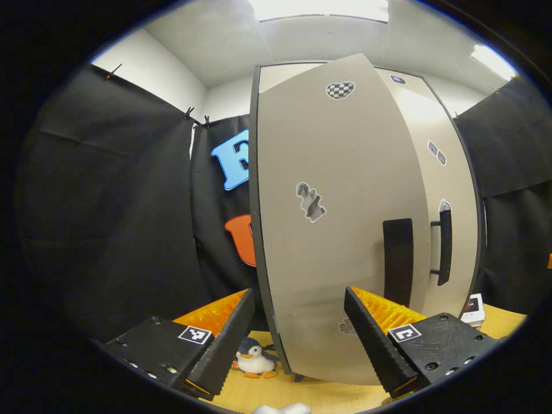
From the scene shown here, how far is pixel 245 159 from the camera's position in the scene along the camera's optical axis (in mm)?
1074

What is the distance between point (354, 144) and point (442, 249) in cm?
22.8

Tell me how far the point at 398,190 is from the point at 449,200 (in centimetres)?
14.1

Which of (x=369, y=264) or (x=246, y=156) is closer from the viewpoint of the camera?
(x=369, y=264)

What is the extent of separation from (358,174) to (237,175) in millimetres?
916

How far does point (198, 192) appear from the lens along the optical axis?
1056 millimetres

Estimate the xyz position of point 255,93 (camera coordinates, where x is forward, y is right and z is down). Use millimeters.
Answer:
(381, -65, -319)

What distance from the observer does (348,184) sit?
25.5 cm

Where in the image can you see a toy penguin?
(254, 360)

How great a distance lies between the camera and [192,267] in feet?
3.08

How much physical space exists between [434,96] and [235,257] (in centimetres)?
125.6

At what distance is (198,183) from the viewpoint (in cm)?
106.1

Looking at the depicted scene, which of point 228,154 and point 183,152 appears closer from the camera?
point 183,152

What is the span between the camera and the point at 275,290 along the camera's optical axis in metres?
0.33

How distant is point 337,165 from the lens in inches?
10.42

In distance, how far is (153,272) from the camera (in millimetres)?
658

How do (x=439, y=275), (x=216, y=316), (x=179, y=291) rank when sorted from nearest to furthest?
1. (x=216, y=316)
2. (x=439, y=275)
3. (x=179, y=291)

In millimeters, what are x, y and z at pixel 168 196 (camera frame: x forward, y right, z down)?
(840, -556, -60)
